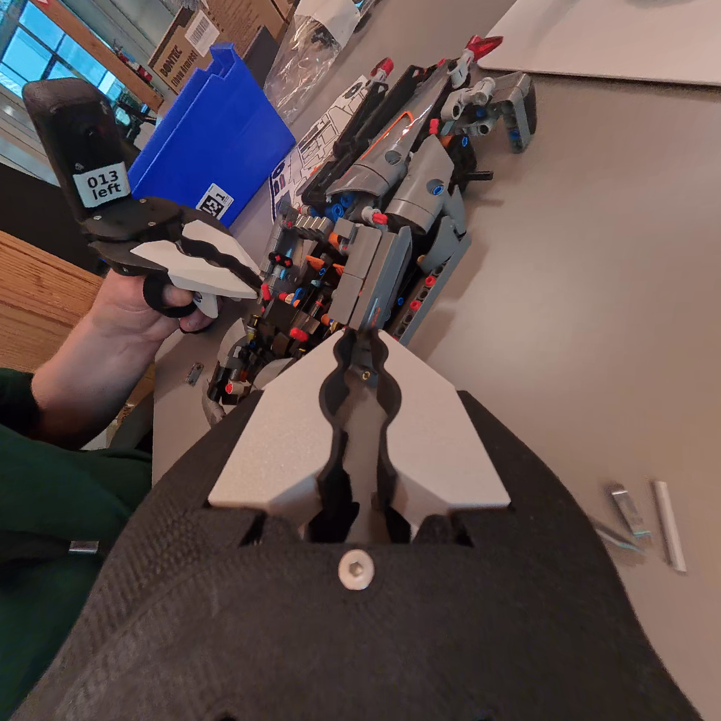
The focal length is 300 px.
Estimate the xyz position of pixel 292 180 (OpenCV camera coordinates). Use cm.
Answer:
(-7.9, -20.9, 35.1)

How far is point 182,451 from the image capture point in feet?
0.913

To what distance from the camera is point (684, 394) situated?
0.331ft

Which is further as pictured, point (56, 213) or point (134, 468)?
point (56, 213)

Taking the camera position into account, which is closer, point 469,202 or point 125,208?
point 469,202

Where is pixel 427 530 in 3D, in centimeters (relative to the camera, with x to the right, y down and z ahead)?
(1.3, 3.3, 5.8)

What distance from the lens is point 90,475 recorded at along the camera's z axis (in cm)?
26.6

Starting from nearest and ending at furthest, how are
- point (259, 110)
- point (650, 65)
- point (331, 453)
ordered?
point (331, 453) < point (650, 65) < point (259, 110)

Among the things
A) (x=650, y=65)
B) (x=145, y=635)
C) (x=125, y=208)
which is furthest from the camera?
(x=125, y=208)

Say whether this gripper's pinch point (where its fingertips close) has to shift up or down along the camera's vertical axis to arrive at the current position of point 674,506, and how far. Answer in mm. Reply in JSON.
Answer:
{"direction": "down", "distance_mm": 60}

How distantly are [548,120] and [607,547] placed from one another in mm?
214

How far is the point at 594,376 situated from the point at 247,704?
0.449 ft

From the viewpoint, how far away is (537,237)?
15.2 centimetres

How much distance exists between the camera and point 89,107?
20.3 centimetres

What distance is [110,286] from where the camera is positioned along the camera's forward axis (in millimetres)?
272

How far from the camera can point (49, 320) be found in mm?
504

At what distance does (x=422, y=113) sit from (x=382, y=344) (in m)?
0.127

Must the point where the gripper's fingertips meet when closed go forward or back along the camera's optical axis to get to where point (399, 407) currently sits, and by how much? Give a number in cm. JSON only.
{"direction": "back", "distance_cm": 6.4}

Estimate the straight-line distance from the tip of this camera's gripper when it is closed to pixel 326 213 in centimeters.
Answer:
7.3

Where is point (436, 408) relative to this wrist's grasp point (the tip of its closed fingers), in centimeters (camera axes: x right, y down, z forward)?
(2.2, 2.9, -6.4)

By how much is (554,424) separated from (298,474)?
104mm

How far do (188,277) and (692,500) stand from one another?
11.12 inches

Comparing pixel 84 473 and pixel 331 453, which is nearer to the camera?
pixel 331 453

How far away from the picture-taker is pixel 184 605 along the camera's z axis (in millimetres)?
45

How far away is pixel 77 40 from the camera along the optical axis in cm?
310.7

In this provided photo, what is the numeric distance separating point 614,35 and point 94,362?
1.592ft

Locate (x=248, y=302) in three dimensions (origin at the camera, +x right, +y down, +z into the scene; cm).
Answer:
(-11.3, -5.8, 30.7)
